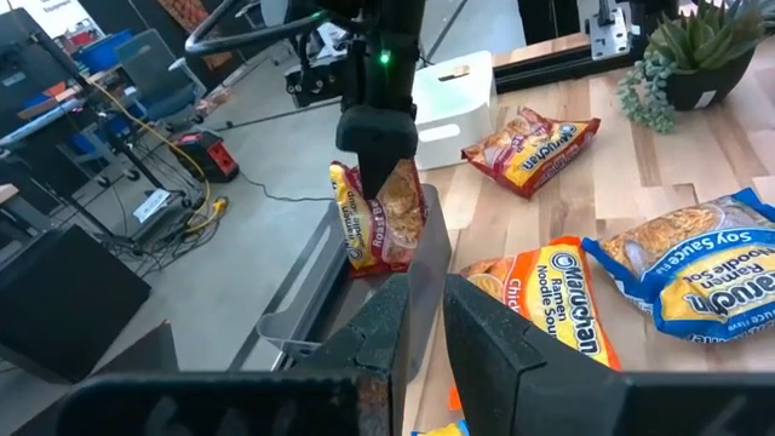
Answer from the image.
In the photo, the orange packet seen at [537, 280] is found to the right of the gripper.
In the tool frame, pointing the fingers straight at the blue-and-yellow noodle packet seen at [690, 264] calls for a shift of 21.8 centimetres to the right and 7.6 centimetres down.
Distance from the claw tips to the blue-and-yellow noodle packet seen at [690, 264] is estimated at 28.8 centimetres.
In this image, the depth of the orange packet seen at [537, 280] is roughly 33.4 centimetres.
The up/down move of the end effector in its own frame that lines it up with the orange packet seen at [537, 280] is 10.5 centimetres down.
